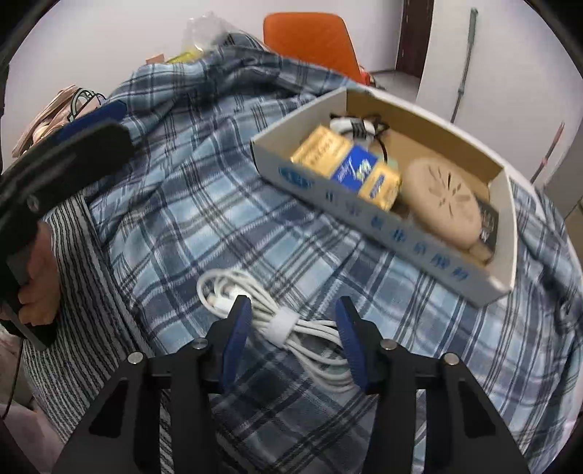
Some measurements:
Input: what is distance between the point at <208, 233> and the point at <360, 61>
Use inches.
Output: Straight line: 125.7in.
Input: the point at <288, 335> vs the point at <303, 283>, which is further away
Output: The point at <303, 283> sits farther back.
Input: Find the distance between the point at <355, 300> and the camera. Use inches.
Output: That's 5.7in.
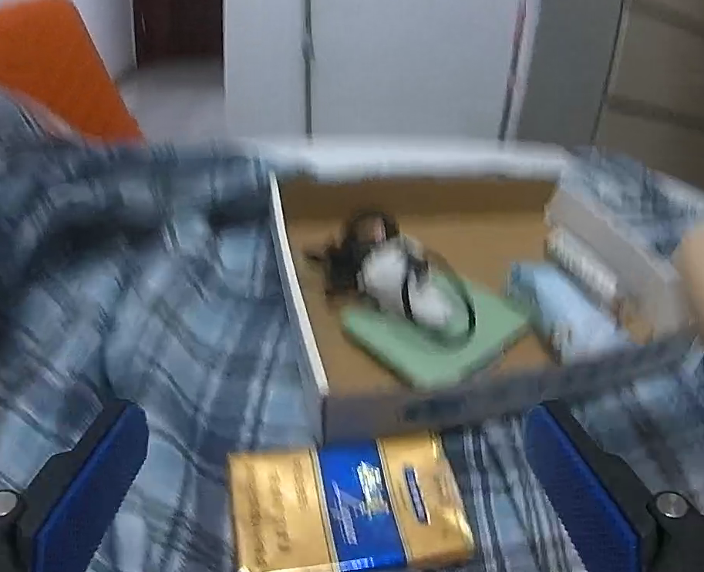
Input: what is distance between the point at <574, 34> and the point at <99, 241>
Use inches.
Output: Straight line: 49.3in.
Input: the point at <576, 117> vs the point at <130, 53>, which is further away
Output: The point at <130, 53> sits farther back.
Input: Find the distance between the point at <574, 34> and the camera. Use inches.
Output: That's 40.7in.
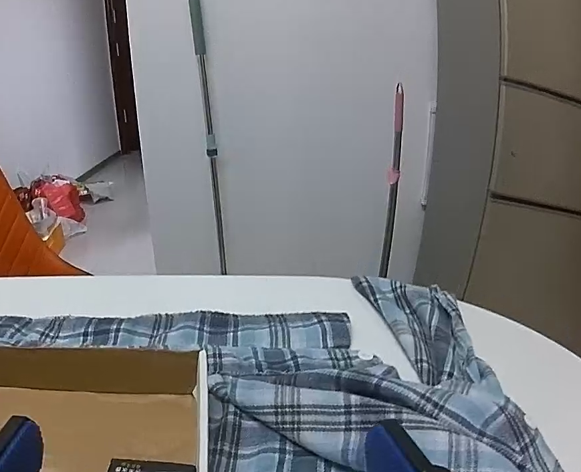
Input: what is distance between the point at <208, 149> and the point at <372, 418>
Use inches.
Output: Straight line: 45.9in.
Input: the point at <266, 426> vs the point at <43, 181>, which is further away
Output: The point at <43, 181> sits farther back.
Input: Find the distance between the point at <41, 383> and the camera. Use inches.
Output: That's 9.3in.
